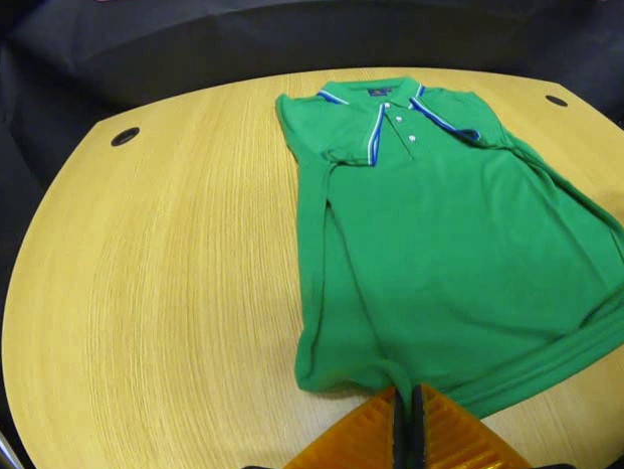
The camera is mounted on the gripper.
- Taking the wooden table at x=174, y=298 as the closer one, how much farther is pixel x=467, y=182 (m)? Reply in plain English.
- Estimated 0.052 m.
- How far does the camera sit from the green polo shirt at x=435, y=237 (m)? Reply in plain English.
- 0.250 m.
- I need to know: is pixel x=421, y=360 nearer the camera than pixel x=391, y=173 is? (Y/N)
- Y
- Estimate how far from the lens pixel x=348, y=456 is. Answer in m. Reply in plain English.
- About 0.082 m from the camera.
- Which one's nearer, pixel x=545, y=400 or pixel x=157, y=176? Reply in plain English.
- Pixel x=545, y=400 sits closer.
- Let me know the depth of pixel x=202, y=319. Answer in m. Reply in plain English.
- It's 0.228 m away.
